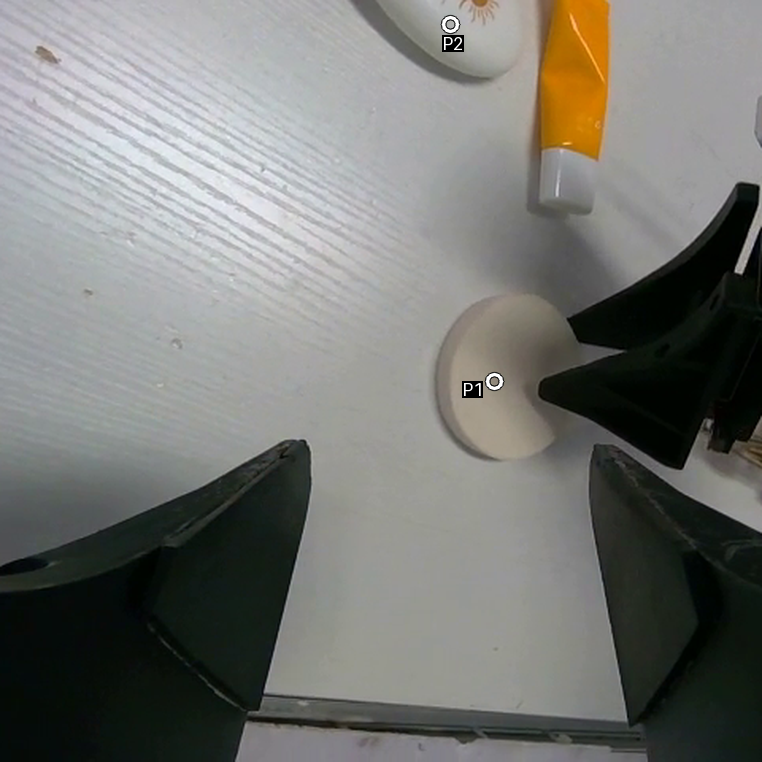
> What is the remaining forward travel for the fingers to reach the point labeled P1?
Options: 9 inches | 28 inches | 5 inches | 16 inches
5 inches
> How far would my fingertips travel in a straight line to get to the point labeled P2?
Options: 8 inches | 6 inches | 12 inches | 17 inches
8 inches
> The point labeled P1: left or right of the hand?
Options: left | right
right
